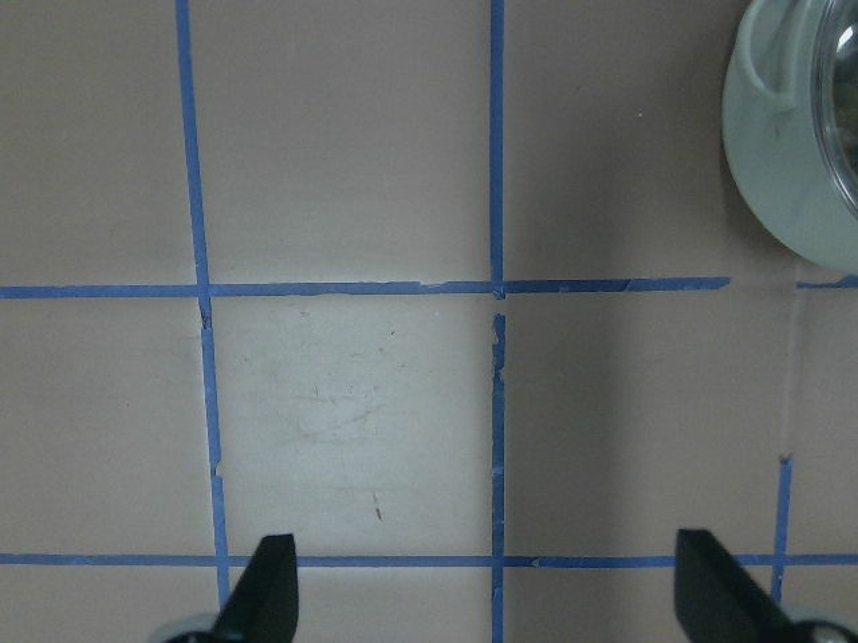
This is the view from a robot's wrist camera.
how much to move the arm left or right and up or down so it lines up with the lid
0.218 metres right and 0.165 metres up.
Say the depth of the lid.
0.357 metres.
